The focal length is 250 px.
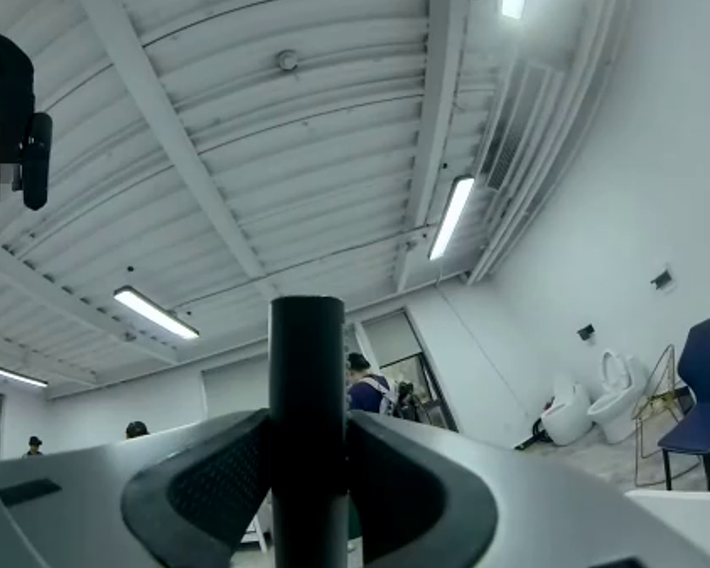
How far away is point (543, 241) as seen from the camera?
279.3 cm

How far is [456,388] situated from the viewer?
10.816 feet

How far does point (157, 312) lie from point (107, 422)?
11.018ft

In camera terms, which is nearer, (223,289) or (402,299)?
(223,289)

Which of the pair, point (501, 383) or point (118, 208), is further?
point (501, 383)

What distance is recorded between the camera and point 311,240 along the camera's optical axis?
244.1cm

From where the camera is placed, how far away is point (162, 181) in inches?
52.00

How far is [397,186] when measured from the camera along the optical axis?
226.1 centimetres

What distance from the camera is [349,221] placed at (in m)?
2.436

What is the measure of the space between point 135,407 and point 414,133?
5.282m

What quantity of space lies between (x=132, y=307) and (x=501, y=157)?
3.531 metres

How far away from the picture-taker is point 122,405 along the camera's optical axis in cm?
294.8

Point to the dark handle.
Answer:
[311,457]

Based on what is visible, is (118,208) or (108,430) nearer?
(118,208)

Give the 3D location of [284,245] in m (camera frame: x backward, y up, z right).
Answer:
(-2.347, 0.377, -0.671)

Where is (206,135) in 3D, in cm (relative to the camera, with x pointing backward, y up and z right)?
(-124.6, 91.7, -86.2)

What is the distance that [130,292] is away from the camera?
1541 mm

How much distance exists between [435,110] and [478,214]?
6.202 feet
